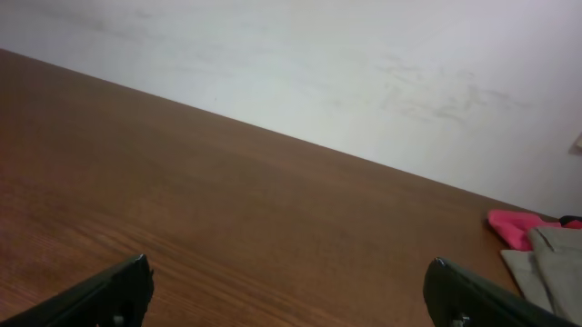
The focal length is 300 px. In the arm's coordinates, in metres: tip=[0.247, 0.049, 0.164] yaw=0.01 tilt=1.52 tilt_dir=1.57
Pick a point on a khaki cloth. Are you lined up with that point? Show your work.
Khaki cloth: pixel (555, 272)
Where the gripper would land, going straight down: below the image
Gap right in the image ≈ 0.369 m
Gap up in the image ≈ 0.197 m
Image right, in the arm's axes = (cos(yaw), sin(yaw)) = (cos(0.01), sin(0.01)) = (1.000, 0.010)
Image up, in the arm's axes = (-sin(yaw), cos(yaw)) = (-0.010, 1.000)
Move = gap right * image right + gap up * image up = 0.369 * (1.000, 0.010) + 0.197 * (-0.010, 1.000) = (0.367, 0.201) m
New position = tip + move = (0.247, 0.049) + (0.367, 0.201) = (0.614, 0.250) m
Distance to move = sqrt(0.367^2 + 0.201^2) = 0.418 m
Lined up (within 0.02 m)? 0.418 >= 0.02, so no
